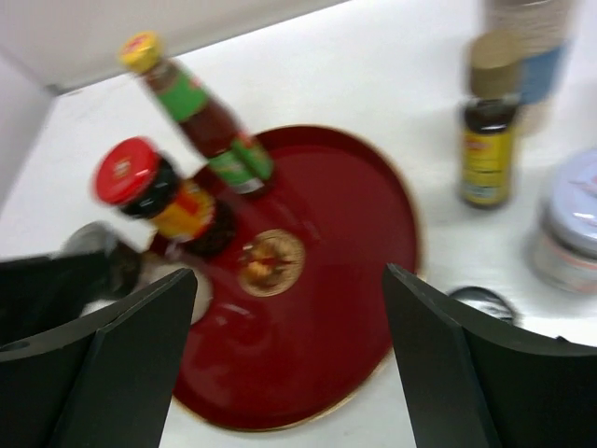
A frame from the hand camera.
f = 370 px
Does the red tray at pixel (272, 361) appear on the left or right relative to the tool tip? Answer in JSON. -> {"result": "left"}
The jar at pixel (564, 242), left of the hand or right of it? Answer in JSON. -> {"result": "right"}
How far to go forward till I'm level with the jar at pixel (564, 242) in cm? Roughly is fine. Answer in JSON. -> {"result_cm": 4}
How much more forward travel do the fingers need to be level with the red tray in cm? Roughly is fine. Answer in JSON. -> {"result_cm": 4}
